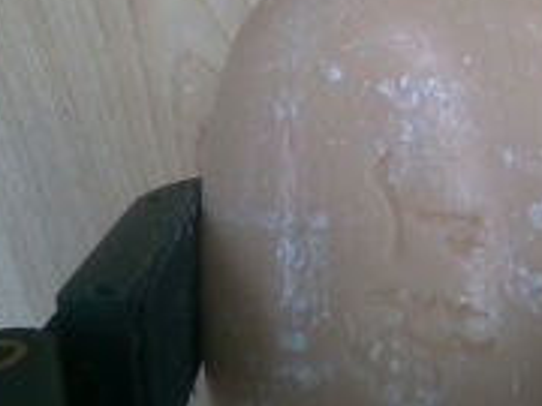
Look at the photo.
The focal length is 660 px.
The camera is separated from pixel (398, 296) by 0.068 m.
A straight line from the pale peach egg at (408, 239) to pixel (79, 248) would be 0.086 m long.
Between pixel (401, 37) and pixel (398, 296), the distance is 0.028 m.
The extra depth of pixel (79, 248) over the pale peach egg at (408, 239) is 0.068 m.
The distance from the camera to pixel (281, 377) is 0.071 m.
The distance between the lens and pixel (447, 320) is 0.067 m.
